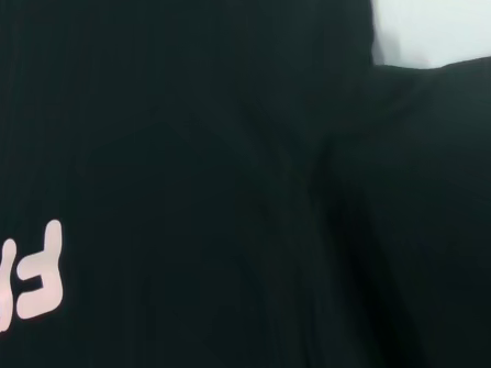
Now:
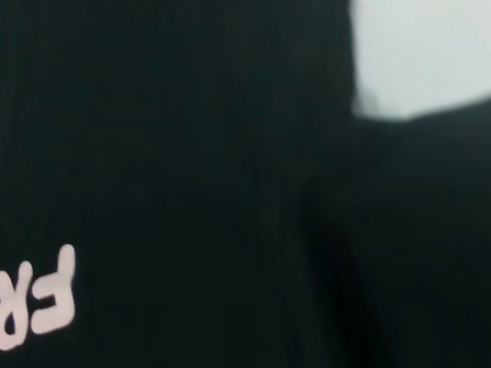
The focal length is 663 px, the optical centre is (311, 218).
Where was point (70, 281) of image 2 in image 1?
[58, 260]
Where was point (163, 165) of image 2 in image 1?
[157, 130]
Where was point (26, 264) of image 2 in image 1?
[10, 242]
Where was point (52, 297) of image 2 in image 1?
[38, 278]
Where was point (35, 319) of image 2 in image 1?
[21, 302]
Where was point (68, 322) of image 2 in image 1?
[56, 305]
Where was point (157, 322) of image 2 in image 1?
[154, 306]
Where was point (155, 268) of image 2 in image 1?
[150, 246]
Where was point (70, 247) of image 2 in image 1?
[57, 223]
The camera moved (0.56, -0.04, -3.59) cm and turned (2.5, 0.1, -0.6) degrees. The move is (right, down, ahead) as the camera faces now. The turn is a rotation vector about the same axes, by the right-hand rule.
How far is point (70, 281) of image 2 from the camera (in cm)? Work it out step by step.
Match in image 1: (58, 260)
Lens distortion: small
Without the rotation = (58, 260) rotated by (-2.5, -0.1, 0.6) degrees = (55, 287)
Disparity in x = 55 − 70 = -15 px
Pixels from centre = 55 − 311 = -256 px
Depth = (focal length × move right − pixels from centre × move ahead) / disparity = (663 × 0.56 − (-256) × (-3.59)) / (-15) = (371.28 − 919.04) / (-15) = -547.76 / (-15) = 36.5 cm
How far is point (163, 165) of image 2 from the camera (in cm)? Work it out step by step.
Match in image 1: (157, 130)
Lens distortion: small
Without the rotation = (157, 130) rotated by (-2.5, -0.1, 0.6) degrees = (157, 158)
Disparity in y = 158 − 165 = -7 px, too small to triangulate
Depth ≈ 35.0 cm
